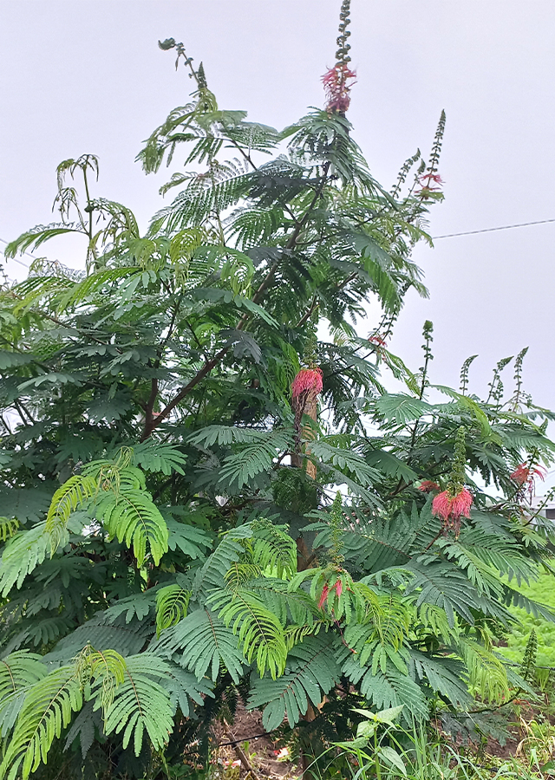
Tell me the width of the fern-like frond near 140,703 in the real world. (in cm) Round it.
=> Somewhere near 15 centimeters.
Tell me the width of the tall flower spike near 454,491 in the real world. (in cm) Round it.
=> Somewhere near 6 centimeters.
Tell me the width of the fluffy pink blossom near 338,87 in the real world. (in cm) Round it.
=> Somewhere near 6 centimeters.
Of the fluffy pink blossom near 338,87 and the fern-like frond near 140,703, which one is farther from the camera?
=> It's the fluffy pink blossom.
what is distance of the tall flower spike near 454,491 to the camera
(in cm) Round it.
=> About 136 centimeters.
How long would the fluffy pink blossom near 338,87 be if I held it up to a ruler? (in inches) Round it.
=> Probably 5 inches.
